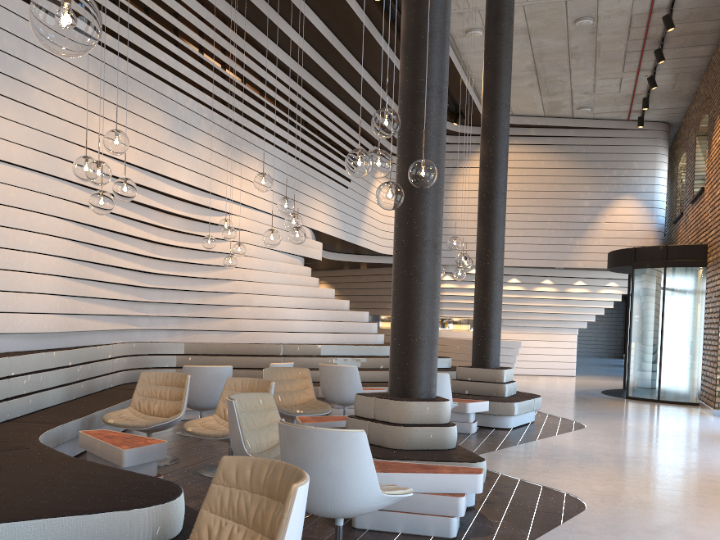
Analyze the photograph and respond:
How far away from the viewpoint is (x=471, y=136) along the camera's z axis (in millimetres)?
17751

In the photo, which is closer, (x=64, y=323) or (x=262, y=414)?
(x=262, y=414)

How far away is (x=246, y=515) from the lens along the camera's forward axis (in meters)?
2.57

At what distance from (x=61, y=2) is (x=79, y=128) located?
18.6 feet

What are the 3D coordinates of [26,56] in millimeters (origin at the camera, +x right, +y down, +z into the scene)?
(-2878, -1836, 6343)

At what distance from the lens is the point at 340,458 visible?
3.43 metres

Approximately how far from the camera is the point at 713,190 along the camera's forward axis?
12582mm

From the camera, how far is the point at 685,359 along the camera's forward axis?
12.7 meters

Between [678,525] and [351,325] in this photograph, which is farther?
[351,325]

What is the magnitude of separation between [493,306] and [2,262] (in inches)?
239

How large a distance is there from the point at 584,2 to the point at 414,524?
375 inches

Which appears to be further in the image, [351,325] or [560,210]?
[560,210]

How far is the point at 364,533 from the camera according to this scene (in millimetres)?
4245

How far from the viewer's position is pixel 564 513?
16.2 feet

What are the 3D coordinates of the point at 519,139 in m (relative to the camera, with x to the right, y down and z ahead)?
(3.77, -3.05, 17.69)

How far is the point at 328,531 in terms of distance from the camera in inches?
168

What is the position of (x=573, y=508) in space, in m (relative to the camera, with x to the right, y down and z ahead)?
(1.53, 1.70, 5.08)

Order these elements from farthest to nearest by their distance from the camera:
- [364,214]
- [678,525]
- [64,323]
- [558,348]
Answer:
[558,348] → [364,214] → [64,323] → [678,525]

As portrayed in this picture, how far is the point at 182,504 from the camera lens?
2.89m

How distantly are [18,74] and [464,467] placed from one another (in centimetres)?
492

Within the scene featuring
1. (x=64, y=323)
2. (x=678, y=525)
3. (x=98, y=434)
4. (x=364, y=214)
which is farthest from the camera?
(x=364, y=214)

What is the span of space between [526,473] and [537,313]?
12.9m

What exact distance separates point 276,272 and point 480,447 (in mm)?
4838
